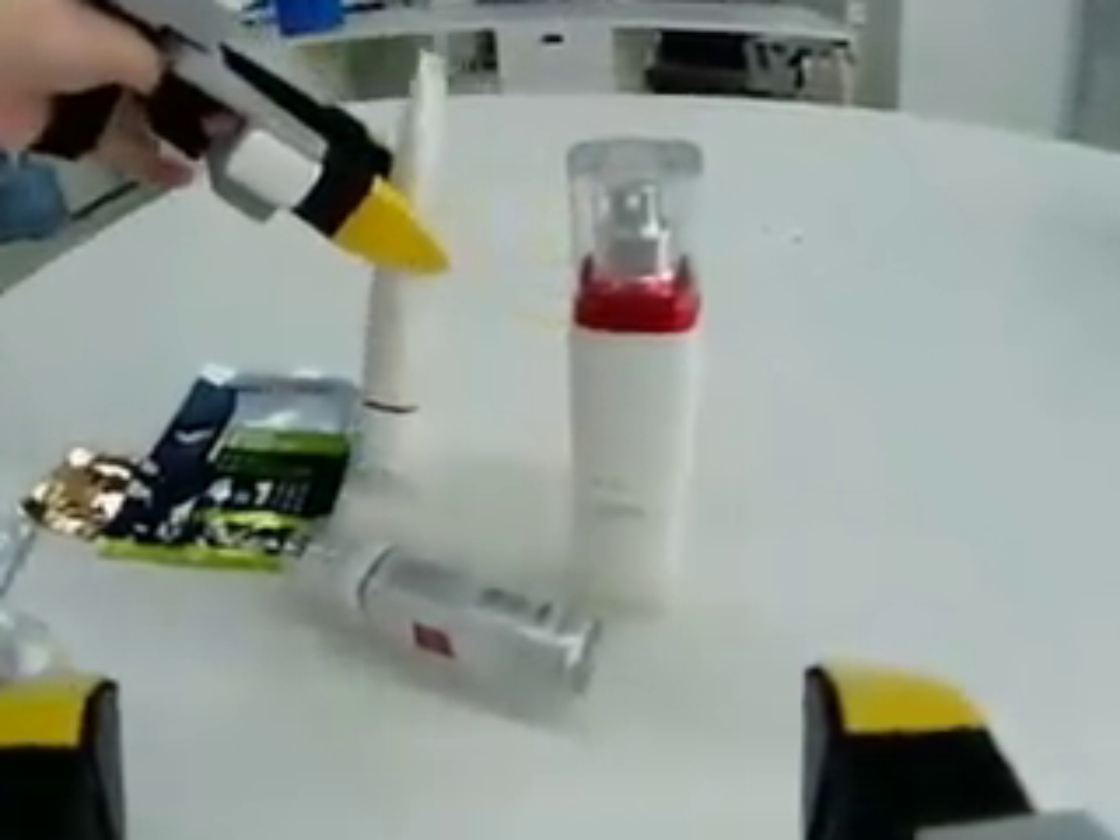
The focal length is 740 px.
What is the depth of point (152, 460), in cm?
36.7
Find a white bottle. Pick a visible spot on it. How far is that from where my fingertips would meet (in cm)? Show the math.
Where the fingertips would meet: at (519, 656), depth ~ 12.8 cm
White bottle: at (631, 344), depth ~ 20.4 cm
Forward = object depth - fingertip depth = 20.4 - 12.8 = 7.6 cm
Right of the fingertips ~ 3.8 cm
Down from the fingertips ~ -5.9 cm
Straight-line distance = sqrt(forward**2 + right**2 + down**2) = sqrt(7.6**2 + 3.8**2 + (-5.9)**2) = 10.3 cm
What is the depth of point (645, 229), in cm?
19.8
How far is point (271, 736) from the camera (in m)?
0.224
